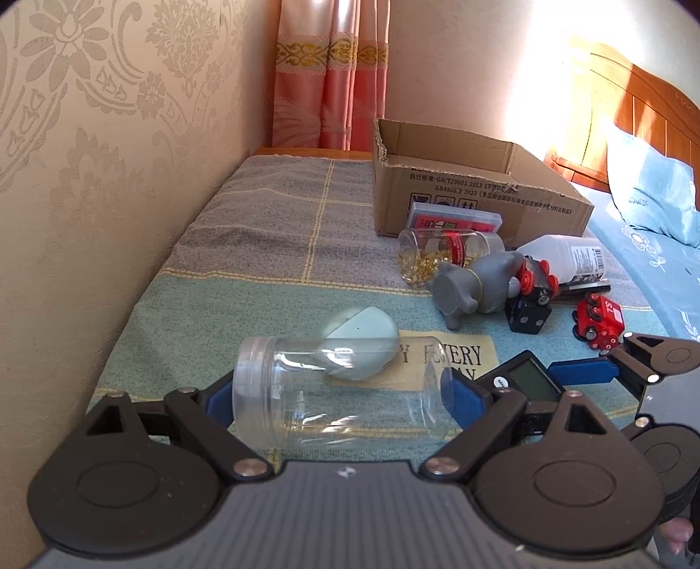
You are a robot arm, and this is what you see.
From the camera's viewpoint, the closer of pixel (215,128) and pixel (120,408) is pixel (120,408).
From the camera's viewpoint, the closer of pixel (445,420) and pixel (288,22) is pixel (445,420).
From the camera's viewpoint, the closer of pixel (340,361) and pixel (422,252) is pixel (340,361).
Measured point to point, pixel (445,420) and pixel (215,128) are 425 millimeters apart.
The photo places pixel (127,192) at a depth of 217 millimeters.
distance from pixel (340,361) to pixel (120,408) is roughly 81 millimeters
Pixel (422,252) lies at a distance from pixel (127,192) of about 247 millimeters.
